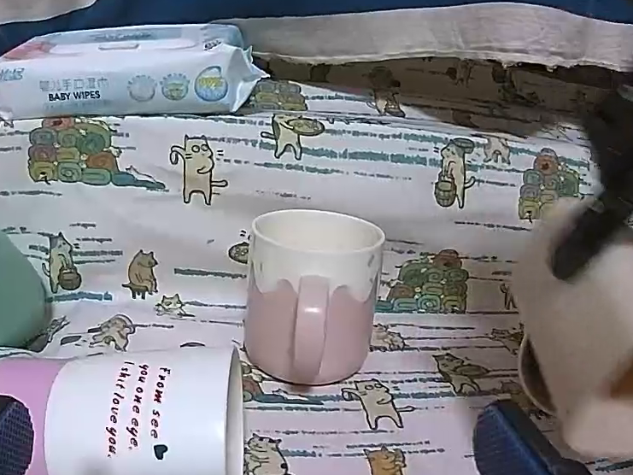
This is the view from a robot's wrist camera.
From the camera's angle, does the beige square cup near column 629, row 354 head right if it's pushed away from the pink mug near column 311, row 261?
1. no
2. yes
2.
Between saying the beige square cup is on the photo's right and saying it is on the photo's left, which is accurate, the second or the first?
1. the first
2. the second
1.
If the camera panned right, would the white mug near column 135, row 435's distance from the centre of the view grow?
1. no
2. yes
2.
If the items were listed from top to bottom as they appear in the image, would the white mug near column 135, row 435 come after the pink mug near column 311, row 261?
1. yes
2. no
1.
If the camera were centred on the pink mug near column 311, row 261 and should pan to centre the white mug near column 135, row 435, which pan direction would be an error, right or left?
1. left
2. right
2.
Which side of the photo, top or bottom, should a crop start from so that the pink mug near column 311, row 261 disappears before the beige square cup?
1. top
2. bottom
1.
